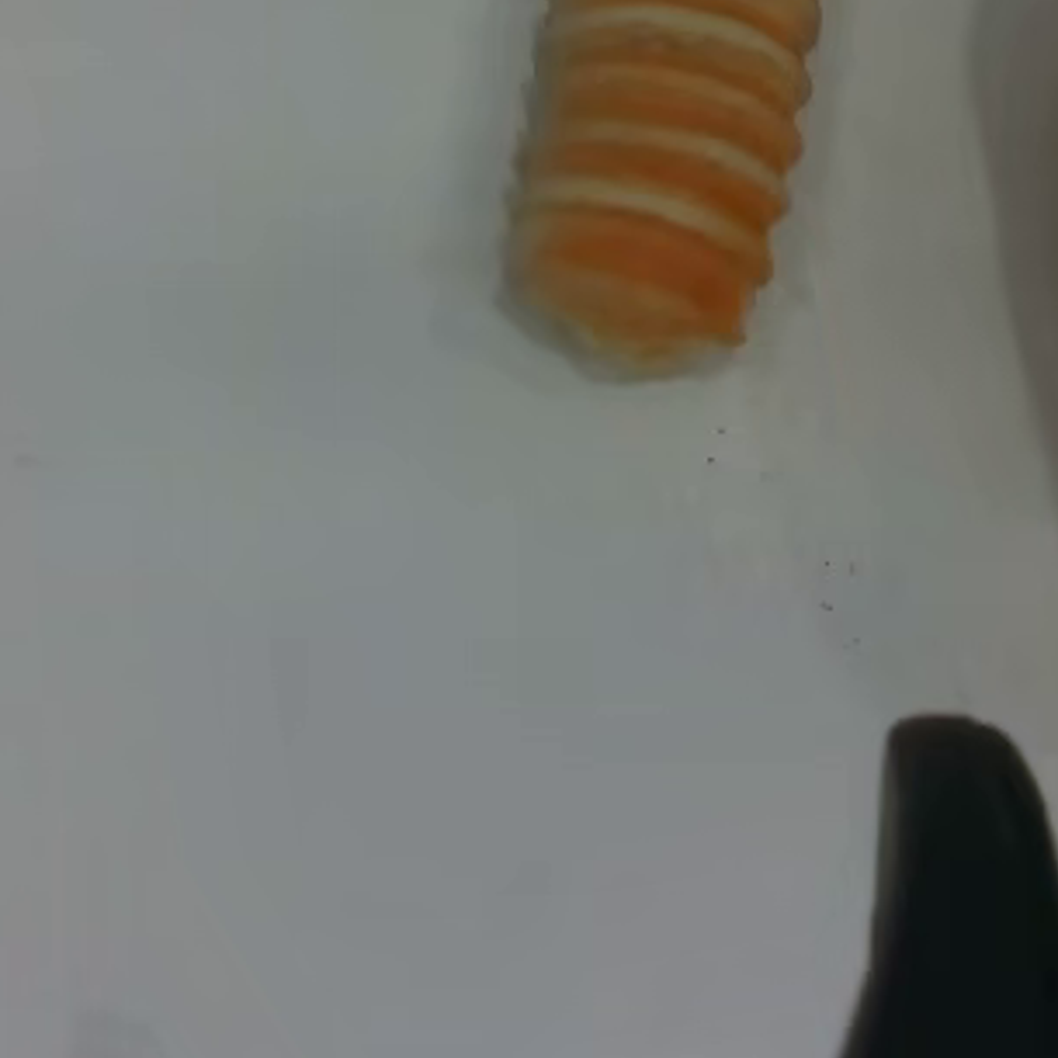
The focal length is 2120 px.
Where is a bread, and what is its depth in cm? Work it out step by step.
Position in the image: (674, 71)
Edge pixels: (536, 55), (810, 102)
Size in the image = sqrt((810 - 536)^2 + (102 - 55)^2) = 278 px
Physical size: about 6.5 cm
Distance from the camera = focal length * physical size / size in the image = 2120 * 6.5 / 278 = 49.6 cm
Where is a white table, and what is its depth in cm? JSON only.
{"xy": [1, 671], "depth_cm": 45.2}
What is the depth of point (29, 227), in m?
0.49
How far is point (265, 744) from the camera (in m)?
0.45
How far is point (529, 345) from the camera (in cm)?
49.0
